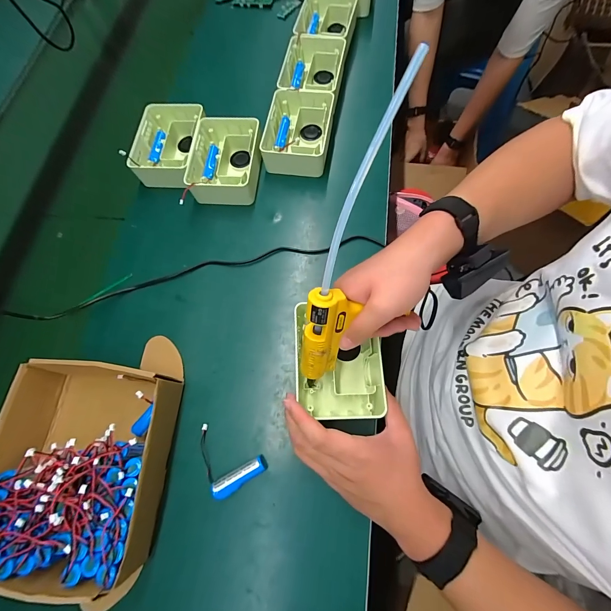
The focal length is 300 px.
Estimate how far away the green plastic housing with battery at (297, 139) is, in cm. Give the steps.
Edges: (297, 90), (297, 176)
Actual size ≈ 14.9 cm
Size in the image = 176 - 90 = 86 px
Depth = focal length * actual size / size in the image = 300 * 14.9 / 86 = 52.0 cm
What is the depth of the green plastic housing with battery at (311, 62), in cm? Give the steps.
Edges: (282, 65), (343, 64)
Actual size ≈ 11.6 cm
Size in the image = sqrt((343 - 282)^2 + (65 - 64)^2) = 61 px
Depth = focal length * actual size / size in the image = 300 * 11.6 / 61 = 57.0 cm
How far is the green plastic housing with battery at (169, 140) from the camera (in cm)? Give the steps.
Edges: (174, 103), (151, 187)
Actual size ≈ 15.4 cm
Size in the image = sqrt((174 - 151)^2 + (187 - 103)^2) = 87 px
Depth = focal length * actual size / size in the image = 300 * 15.4 / 87 = 53.1 cm
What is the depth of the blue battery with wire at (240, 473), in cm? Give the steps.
Edges: (203, 423), (222, 499)
Actual size ≈ 9.6 cm
Size in the image = sqrt((222 - 203)^2 + (499 - 423)^2) = 78 px
Depth = focal length * actual size / size in the image = 300 * 9.6 / 78 = 36.9 cm
